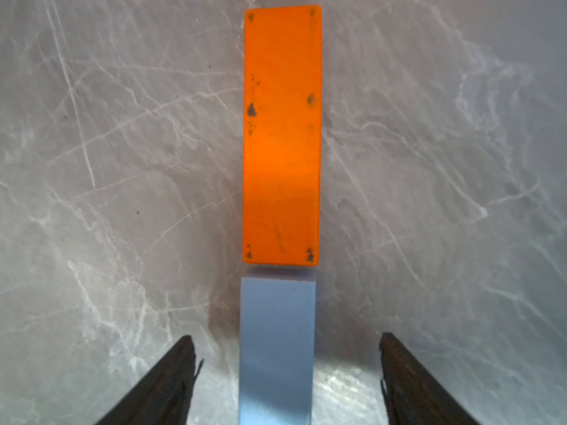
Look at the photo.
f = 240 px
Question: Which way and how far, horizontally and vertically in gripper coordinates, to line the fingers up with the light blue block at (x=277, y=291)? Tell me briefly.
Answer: Move the gripper 0.005m left and 0.022m up.

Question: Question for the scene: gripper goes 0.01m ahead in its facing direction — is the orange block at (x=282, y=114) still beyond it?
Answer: yes

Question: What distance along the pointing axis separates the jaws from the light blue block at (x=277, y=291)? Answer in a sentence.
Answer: Measured along the approach axis, the fingertips are short of the light blue block at (x=277, y=291) by 0.006m.

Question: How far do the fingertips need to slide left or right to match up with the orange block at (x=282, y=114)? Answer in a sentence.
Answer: To be in line with the orange block at (x=282, y=114), the fingertips should slide 0.003m left.

